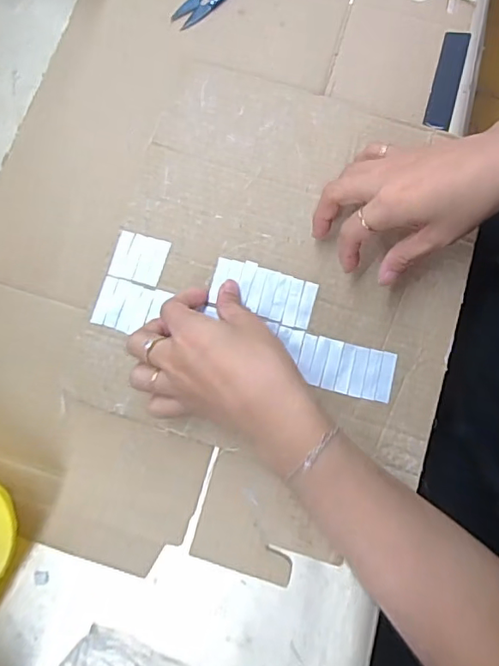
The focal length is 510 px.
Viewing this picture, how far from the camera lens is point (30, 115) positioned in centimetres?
43.9

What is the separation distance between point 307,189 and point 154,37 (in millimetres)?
196

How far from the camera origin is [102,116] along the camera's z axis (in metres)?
0.43

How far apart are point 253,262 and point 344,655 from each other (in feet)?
0.92

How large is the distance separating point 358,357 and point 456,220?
14.1cm

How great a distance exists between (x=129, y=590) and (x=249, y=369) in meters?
0.20

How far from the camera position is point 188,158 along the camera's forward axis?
16.41 inches

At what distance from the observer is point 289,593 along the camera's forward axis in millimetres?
428

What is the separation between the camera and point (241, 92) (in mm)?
407

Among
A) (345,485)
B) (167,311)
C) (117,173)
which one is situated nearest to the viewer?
(345,485)

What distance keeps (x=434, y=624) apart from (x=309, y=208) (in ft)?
0.90

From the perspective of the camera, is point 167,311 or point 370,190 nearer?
point 370,190

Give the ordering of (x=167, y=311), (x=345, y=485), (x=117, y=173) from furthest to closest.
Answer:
(x=117, y=173)
(x=167, y=311)
(x=345, y=485)

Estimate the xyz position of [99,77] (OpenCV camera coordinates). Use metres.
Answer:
(-0.132, -0.227, 0.427)

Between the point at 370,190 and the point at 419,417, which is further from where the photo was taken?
the point at 419,417

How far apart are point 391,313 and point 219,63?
25.9 centimetres

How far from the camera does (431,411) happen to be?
40.4cm

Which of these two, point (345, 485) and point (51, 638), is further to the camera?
point (51, 638)

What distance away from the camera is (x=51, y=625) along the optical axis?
0.45 m

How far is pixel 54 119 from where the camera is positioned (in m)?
0.44

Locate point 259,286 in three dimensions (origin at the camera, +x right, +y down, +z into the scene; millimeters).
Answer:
(10, -44, 415)

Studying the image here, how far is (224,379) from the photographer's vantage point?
13.47 inches

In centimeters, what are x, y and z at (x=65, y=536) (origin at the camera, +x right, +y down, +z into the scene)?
(-12.7, 13.2, 45.0)
